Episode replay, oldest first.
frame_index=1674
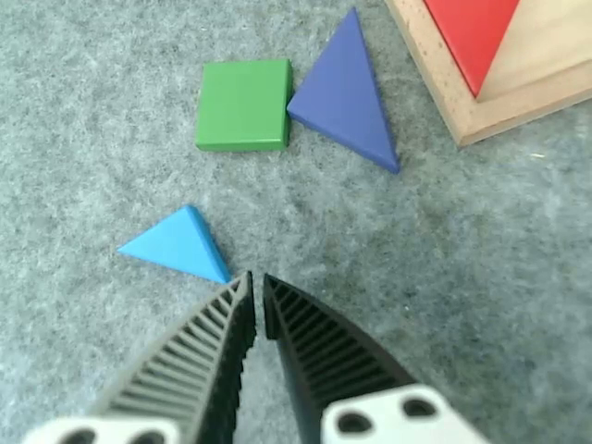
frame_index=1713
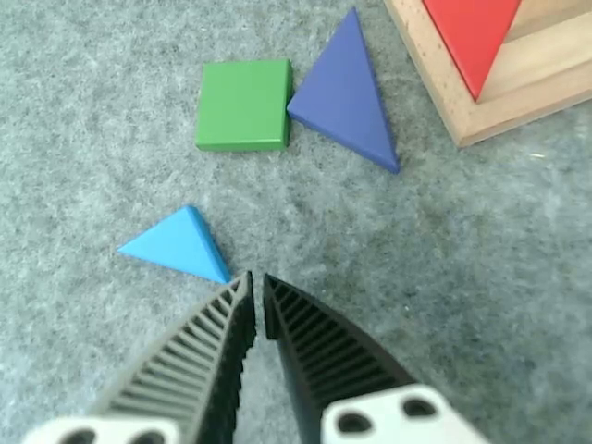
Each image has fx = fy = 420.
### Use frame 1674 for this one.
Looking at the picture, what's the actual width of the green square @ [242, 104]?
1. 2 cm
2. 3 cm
2

